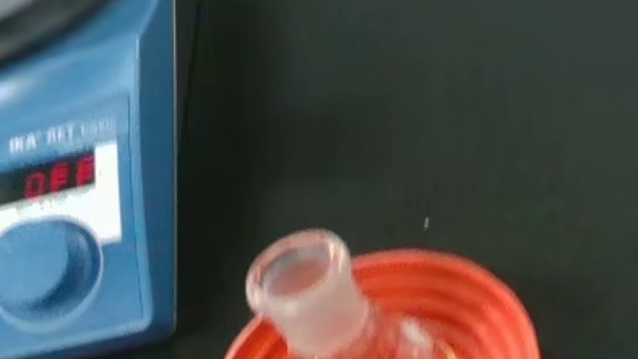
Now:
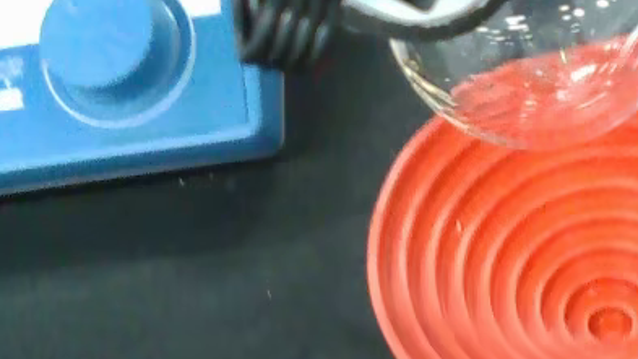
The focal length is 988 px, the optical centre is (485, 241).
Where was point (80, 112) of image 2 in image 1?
[16, 320]
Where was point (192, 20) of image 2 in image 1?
[100, 245]
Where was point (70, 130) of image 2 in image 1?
[8, 335]
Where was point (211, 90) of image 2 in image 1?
[115, 295]
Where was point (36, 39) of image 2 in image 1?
out of view
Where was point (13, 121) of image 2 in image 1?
out of view
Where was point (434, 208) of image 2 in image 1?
out of view
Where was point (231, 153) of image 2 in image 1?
[132, 341]
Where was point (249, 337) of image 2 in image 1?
out of view
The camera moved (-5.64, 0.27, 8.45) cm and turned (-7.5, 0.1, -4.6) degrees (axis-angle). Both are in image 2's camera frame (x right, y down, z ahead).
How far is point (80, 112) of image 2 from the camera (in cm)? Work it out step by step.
In image 1: (16, 320)
Lens distortion: too large to triangulate
Estimated depth ≈ 26.0 cm
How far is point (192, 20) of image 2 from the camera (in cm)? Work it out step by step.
In image 1: (100, 245)
Lens distortion: small
Without the rotation = (100, 245) rotated by (7.5, -0.1, 4.6) degrees = (100, 84)
Shift in x = 100 − 192 = -92 px
Pixels from centre = 100 − 485 = -385 px
Depth = (focal length × move right − pixels from centre × move ahead) ÷ shift = (988 × (-5.64) − (-385) × 8.45) ÷ (-92) = (-5572.32 − (-3253.25)) ÷ (-92) = -2319.07 ÷ (-92) = 25.2 cm
